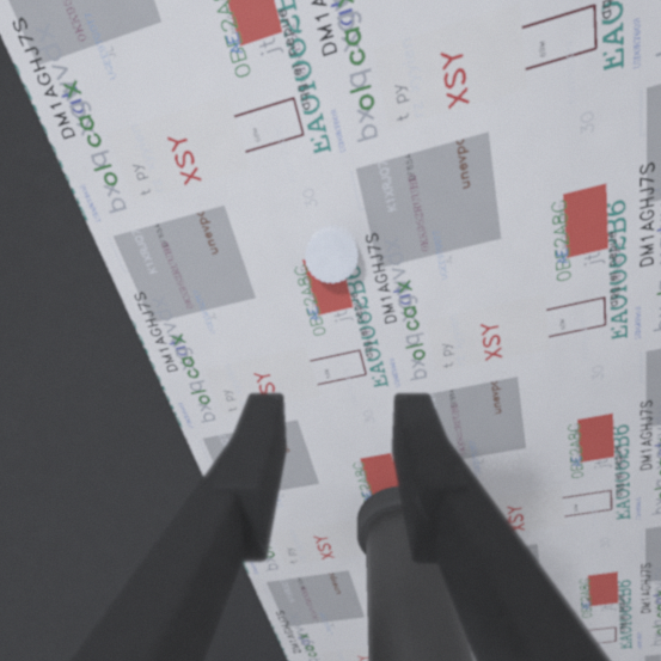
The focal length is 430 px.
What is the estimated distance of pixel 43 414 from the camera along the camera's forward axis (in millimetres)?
1206

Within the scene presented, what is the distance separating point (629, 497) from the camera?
399mm

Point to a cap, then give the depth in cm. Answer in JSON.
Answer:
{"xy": [331, 254], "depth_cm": 30.2}

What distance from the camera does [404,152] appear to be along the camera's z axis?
0.298 meters

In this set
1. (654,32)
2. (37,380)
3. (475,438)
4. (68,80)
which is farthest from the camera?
(37,380)

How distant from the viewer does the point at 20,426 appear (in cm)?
122.6

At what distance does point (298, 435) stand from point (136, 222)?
221 millimetres

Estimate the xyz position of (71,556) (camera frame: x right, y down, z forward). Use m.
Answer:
(-0.845, 0.737, 1.416)

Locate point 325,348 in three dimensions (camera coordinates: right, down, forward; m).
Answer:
(-0.004, 0.015, 0.358)

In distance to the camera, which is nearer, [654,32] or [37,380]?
[654,32]

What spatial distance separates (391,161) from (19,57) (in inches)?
10.15

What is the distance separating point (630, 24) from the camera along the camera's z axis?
0.867 ft

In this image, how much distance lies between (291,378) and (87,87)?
25.5 centimetres

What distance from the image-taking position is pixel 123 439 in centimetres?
122.4

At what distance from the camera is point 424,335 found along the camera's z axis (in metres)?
0.349

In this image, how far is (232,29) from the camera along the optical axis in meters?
0.276

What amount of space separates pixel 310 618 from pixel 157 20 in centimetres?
56.7

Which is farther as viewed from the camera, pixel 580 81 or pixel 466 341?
pixel 466 341
